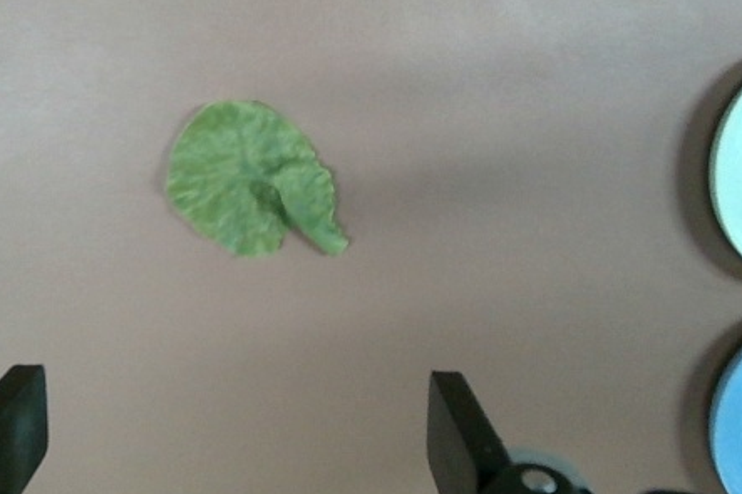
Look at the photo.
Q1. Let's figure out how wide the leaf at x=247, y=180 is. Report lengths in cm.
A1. 11.6

